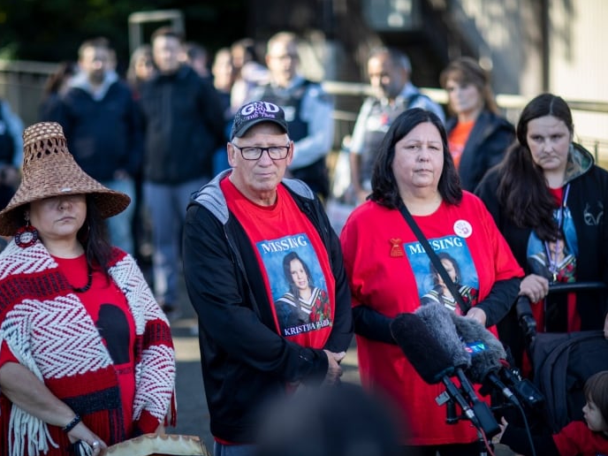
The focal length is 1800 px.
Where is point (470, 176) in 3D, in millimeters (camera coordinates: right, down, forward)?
(1165, -361, 12566)

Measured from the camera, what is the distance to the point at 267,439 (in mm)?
3817

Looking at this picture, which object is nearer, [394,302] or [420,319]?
[420,319]

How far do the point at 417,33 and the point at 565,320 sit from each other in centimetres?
2725

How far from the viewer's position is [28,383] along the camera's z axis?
23.0 ft

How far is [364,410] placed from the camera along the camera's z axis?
3.77 metres

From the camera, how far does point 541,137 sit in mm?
9040

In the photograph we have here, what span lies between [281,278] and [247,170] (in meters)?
0.47

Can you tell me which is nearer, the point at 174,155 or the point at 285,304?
the point at 285,304

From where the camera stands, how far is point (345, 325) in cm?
752

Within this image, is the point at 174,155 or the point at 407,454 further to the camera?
the point at 174,155

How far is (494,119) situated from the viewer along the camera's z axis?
12.9 metres

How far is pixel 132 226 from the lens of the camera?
20017 millimetres

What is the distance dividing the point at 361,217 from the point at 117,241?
9.16 m

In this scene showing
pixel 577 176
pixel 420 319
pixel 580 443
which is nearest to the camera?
pixel 420 319

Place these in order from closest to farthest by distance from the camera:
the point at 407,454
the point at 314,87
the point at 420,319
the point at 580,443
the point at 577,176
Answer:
the point at 407,454
the point at 420,319
the point at 580,443
the point at 577,176
the point at 314,87

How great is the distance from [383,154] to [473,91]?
5.17 m

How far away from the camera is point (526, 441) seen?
737cm

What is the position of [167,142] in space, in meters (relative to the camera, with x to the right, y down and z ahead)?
(-1.23, -0.77, 16.21)

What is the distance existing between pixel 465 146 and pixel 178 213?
14.1 feet

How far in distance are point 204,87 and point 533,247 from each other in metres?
7.84

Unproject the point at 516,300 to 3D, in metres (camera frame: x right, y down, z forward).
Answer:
(1.00, 0.34, 8.47)

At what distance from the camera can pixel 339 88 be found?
21.1 m
